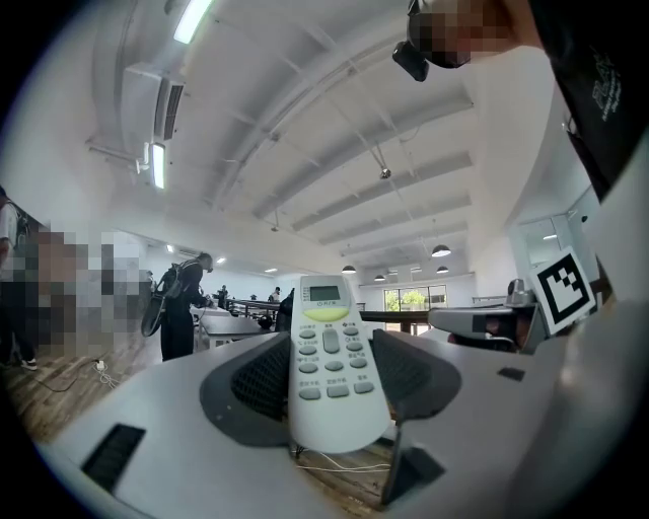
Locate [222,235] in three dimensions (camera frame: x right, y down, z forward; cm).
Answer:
(-311.0, -66.2, 398.2)

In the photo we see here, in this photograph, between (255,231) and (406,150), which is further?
(255,231)

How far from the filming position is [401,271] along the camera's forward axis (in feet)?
22.925

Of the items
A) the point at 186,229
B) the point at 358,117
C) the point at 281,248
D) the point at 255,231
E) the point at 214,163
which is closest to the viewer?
the point at 358,117

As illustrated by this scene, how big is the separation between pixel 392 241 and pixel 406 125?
15.407 ft

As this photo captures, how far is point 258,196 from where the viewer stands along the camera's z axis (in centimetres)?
369.8

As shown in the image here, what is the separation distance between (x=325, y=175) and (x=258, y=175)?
1510 mm

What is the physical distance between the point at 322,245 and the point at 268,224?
2592 mm

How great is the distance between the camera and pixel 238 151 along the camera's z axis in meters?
2.191

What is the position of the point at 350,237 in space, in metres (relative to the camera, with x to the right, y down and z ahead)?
(0.870, -0.791, 5.863)

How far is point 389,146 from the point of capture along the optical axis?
7.381 ft

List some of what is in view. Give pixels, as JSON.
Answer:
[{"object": "remote", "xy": [332, 365]}]

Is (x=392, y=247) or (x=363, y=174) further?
(x=392, y=247)

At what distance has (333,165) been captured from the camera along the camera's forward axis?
278.2 centimetres

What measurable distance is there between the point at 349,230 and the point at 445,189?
139.71 inches

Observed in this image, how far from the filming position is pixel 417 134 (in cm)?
208.1

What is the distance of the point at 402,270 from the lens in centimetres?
696.0

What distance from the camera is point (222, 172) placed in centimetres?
265.6
